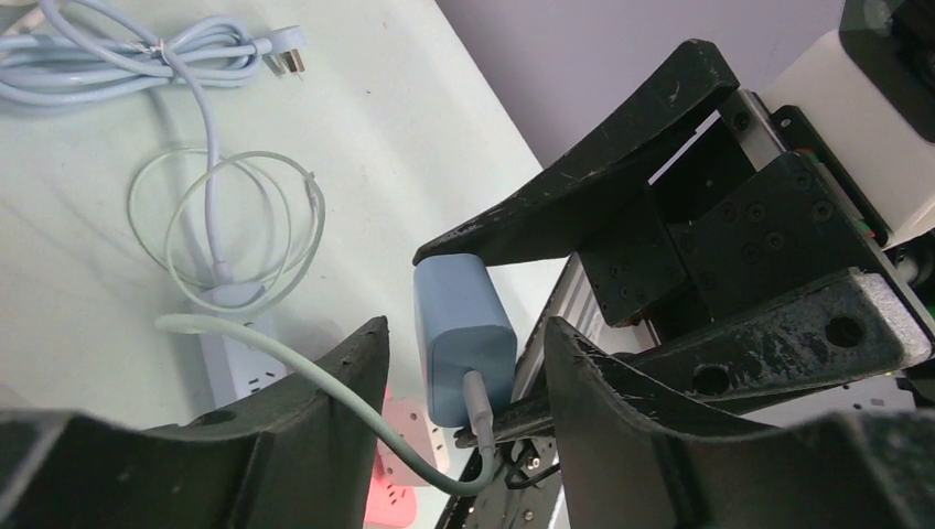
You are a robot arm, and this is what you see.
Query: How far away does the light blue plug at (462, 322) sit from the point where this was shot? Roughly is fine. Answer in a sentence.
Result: It's 0.14 metres away.
